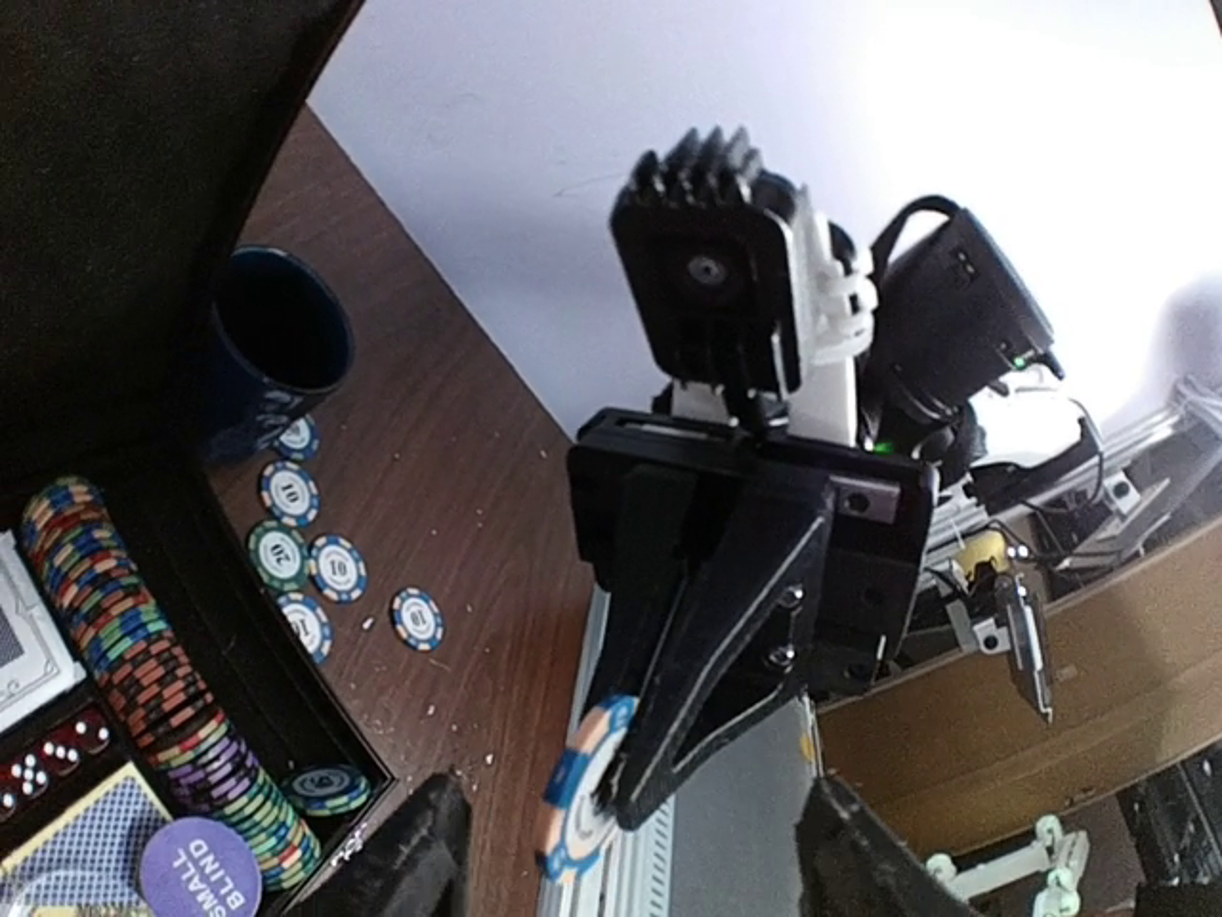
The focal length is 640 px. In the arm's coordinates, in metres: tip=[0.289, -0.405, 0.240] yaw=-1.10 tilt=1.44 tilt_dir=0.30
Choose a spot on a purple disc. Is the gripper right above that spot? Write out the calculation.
Purple disc: pixel (197, 864)
Where the gripper would land: (562, 827)
Gap right in the picture ≈ -0.002 m
Gap up in the picture ≈ 0.004 m
Picture right, in the arm's axes = (cos(yaw), sin(yaw)) = (cos(-1.10), sin(-1.10)) = (0.454, -0.891)
Picture up, in the arm's axes = (-sin(yaw), cos(yaw)) = (0.891, 0.454)
Move = gap right × picture right + gap up × picture up = -0.002 × (0.454, -0.891) + 0.004 × (0.891, 0.454) = (0.003, 0.004) m
Target = tip + move = (0.289, -0.405) + (0.003, 0.004) = (0.292, -0.401) m
Distance to move = √(0.003² + 0.004²) = 0.005 m
Lined up (within 0.02 m)? 0.005 < 0.02, so yes
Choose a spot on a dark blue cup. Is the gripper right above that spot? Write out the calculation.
Dark blue cup: pixel (281, 348)
Where the gripper would land: (562, 827)
Gap right in the picture ≈ -0.089 m
Gap up in the picture ≈ 0.255 m
Picture right, in the arm's axes = (cos(yaw), sin(yaw)) = (cos(-1.10), sin(-1.10)) = (0.454, -0.891)
Picture up, in the arm's axes = (-sin(yaw), cos(yaw)) = (0.891, 0.454)
Move = gap right × picture right + gap up × picture up = -0.089 × (0.454, -0.891) + 0.255 × (0.891, 0.454) = (0.187, 0.195) m
Target = tip + move = (0.289, -0.405) + (0.187, 0.195) = (0.476, -0.210) m
Distance to move = √(0.187² + 0.195²) = 0.270 m
Lined up (within 0.02 m)? 0.270 ≥ 0.02, so no
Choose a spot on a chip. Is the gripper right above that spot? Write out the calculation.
Chip: pixel (413, 612)
Where the gripper would land: (562, 827)
Gap right in the picture ≈ 0.076 m, ignoring height (the point only appears left of the landing spot because of the viewpoint)
Gap up in the picture ≈ 0.209 m
Picture right, in the arm's axes = (cos(yaw), sin(yaw)) = (cos(-1.10), sin(-1.10)) = (0.454, -0.891)
Picture up, in the arm's axes = (-sin(yaw), cos(yaw)) = (0.891, 0.454)
Move = gap right × picture right + gap up × picture up = 0.076 × (0.454, -0.891) + 0.209 × (0.891, 0.454) = (0.221, 0.027) m
Target = tip + move = (0.289, -0.405) + (0.221, 0.027) = (0.510, -0.378) m
Distance to move = √(0.221² + 0.027²) = 0.223 m
Lined up (within 0.02 m)? 0.223 ≥ 0.02, so no
